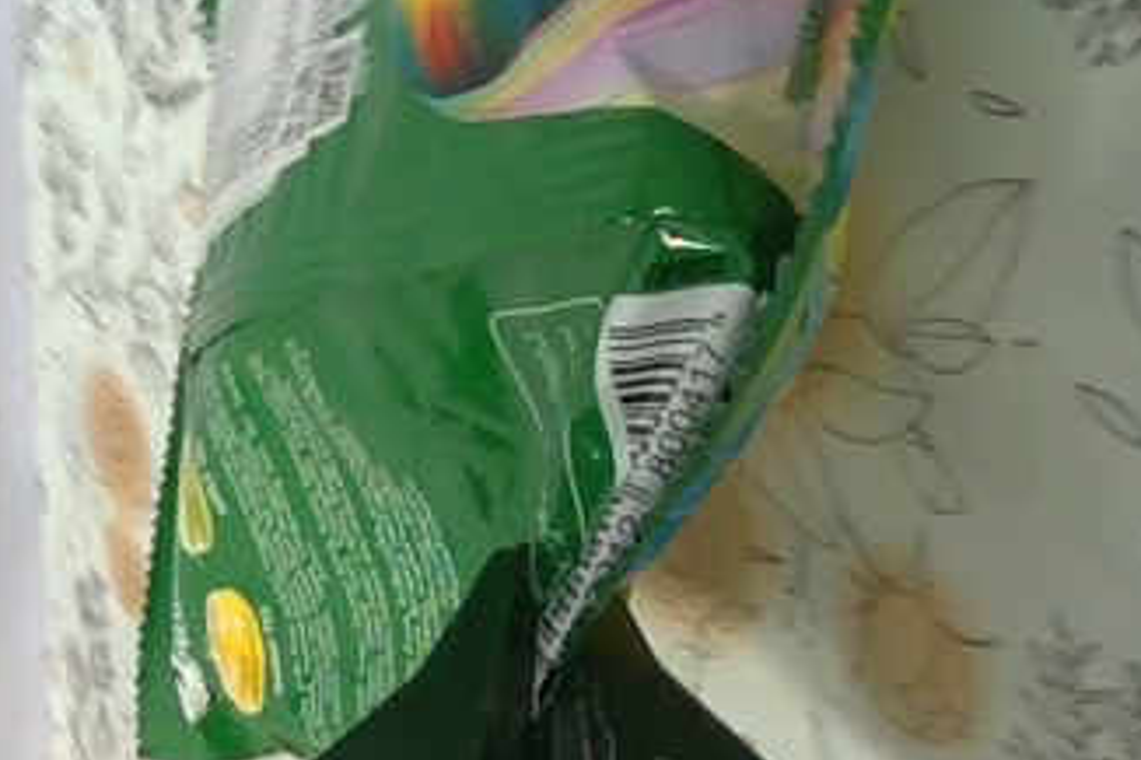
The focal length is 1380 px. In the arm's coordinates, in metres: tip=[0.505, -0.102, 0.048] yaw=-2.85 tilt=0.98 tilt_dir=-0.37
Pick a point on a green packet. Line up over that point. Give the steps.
Green packet: at (421, 387)
Spot straight below the gripper: (796, 495)
Offset right in the image ≈ -0.015 m
Offset up in the image ≈ 0.021 m
Image right, in the arm's axes = (cos(yaw), sin(yaw)) = (cos(-2.85), sin(-2.85)) = (-0.958, -0.287)
Image up, in the arm's axes = (-sin(yaw), cos(yaw)) = (0.287, -0.958)
Move = offset right × image right + offset up × image up = -0.015 × (-0.958, -0.287) + 0.021 × (0.287, -0.958) = (0.020, -0.016) m
New position = tip + move = (0.505, -0.102) + (0.020, -0.016) = (0.525, -0.118) m
Distance to move = √(0.020² + (-0.016)²) = 0.026 m
Lined up before moving (within 0.02 m)? 0.026 ≥ 0.02, so no
